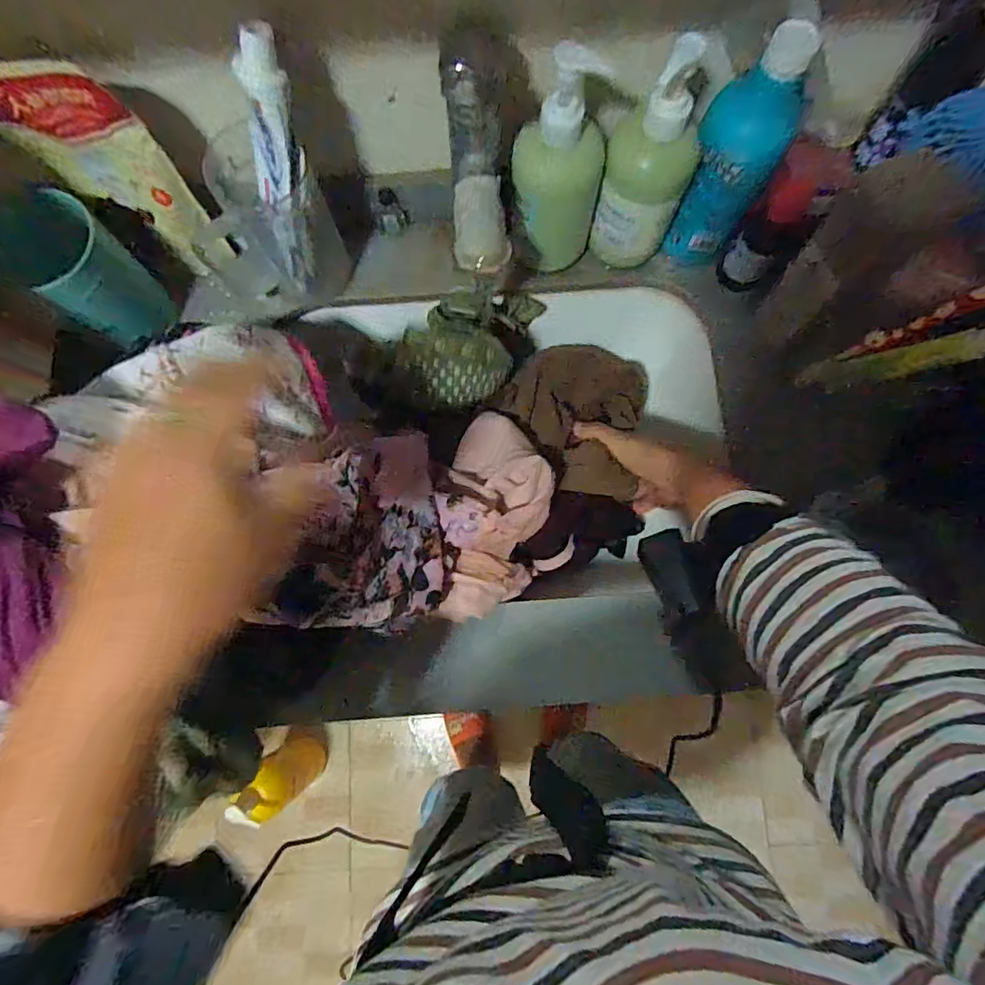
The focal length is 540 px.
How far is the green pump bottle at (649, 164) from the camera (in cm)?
42.2
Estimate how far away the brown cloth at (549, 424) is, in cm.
49.9
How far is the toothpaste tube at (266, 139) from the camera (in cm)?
39.8
